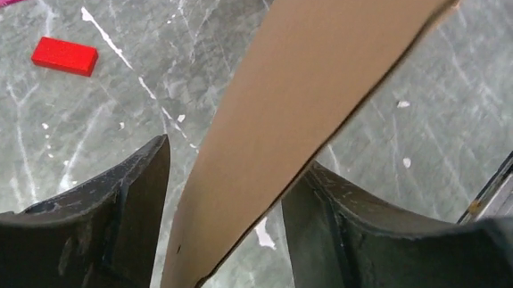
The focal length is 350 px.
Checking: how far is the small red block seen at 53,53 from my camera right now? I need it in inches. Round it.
About 14 in
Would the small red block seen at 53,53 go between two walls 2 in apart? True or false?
True
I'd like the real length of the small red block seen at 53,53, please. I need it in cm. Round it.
About 6 cm
